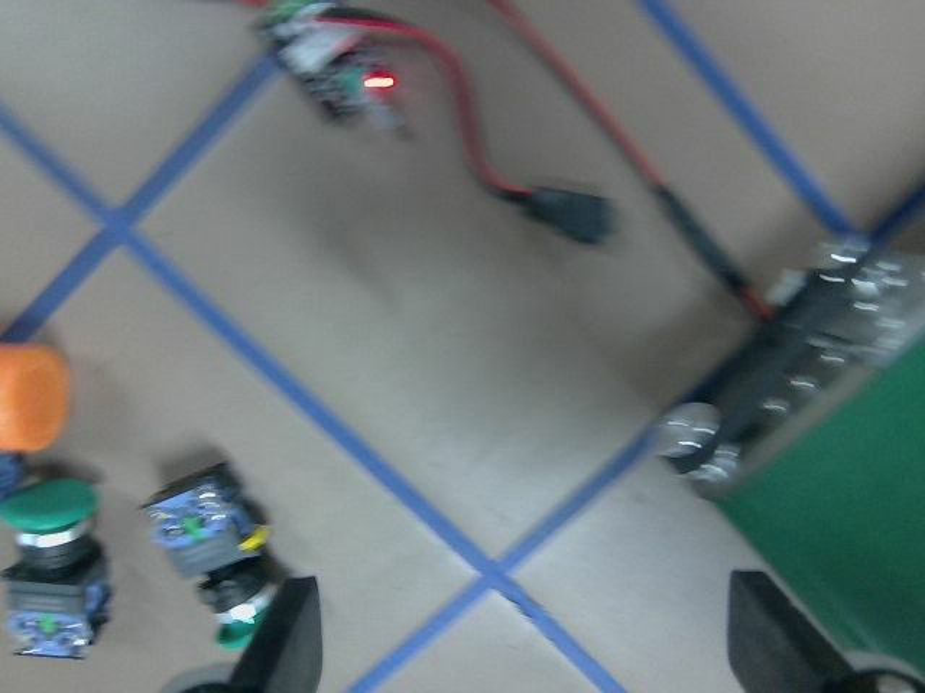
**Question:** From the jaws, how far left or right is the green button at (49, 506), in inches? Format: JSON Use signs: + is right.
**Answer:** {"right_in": -7.8}

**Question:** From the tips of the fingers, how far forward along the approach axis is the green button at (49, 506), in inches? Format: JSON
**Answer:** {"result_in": 5.2}

